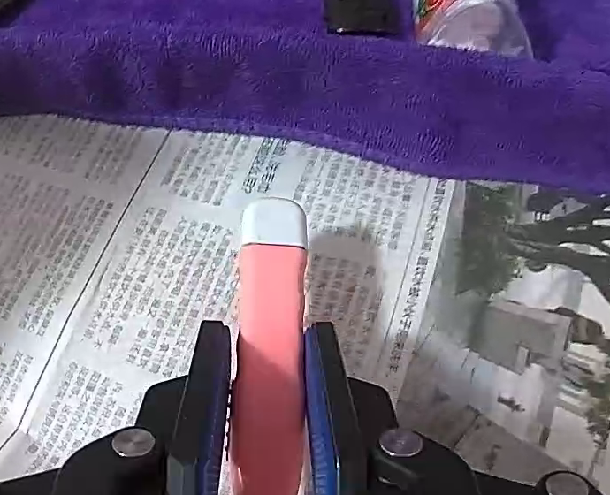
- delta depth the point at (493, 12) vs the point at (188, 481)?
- around 0.073 meters
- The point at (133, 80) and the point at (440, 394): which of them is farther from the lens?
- the point at (133, 80)
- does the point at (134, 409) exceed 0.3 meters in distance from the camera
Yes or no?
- no
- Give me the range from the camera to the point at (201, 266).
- around 0.160 meters
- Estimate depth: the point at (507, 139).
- around 0.148 meters
